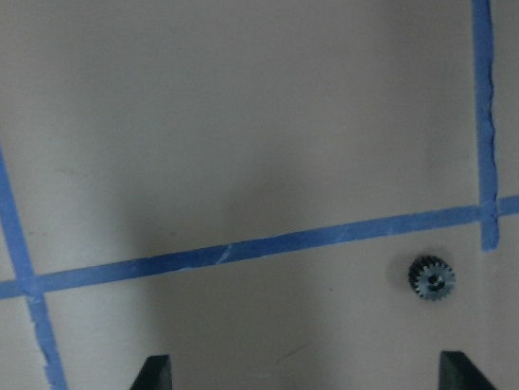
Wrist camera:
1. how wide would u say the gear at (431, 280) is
Approximately 2.4 centimeters.
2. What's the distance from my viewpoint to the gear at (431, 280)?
Roughly 23.1 centimeters from the viewpoint.
